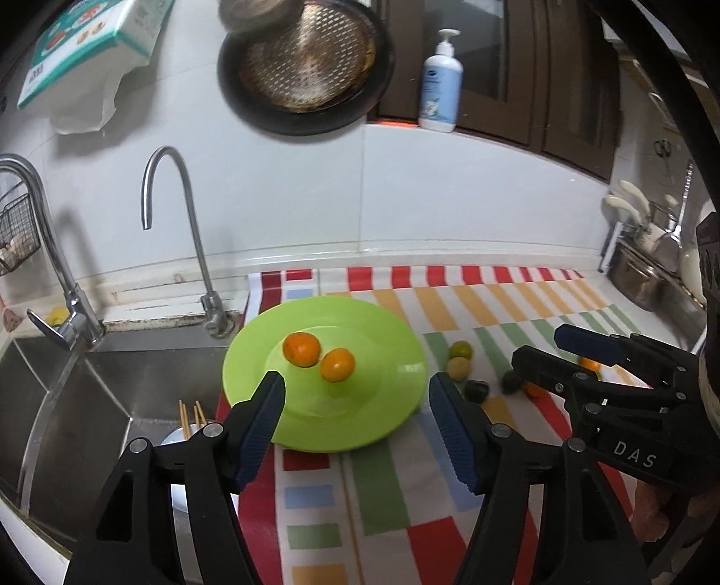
1. Depth-wise, which is further back, the striped cloth at x=455, y=306 or the green plate at x=396, y=396?
the striped cloth
2. Quick one: depth of the spot at pixel x=347, y=186?
approximately 37.5 centimeters
3. Distance between the striped cloth at x=455, y=306 and the green plate at x=396, y=396 please
approximately 20.4 centimeters
4. camera distance: the spot at pixel x=174, y=404 less than the spot at pixel x=393, y=361?
no
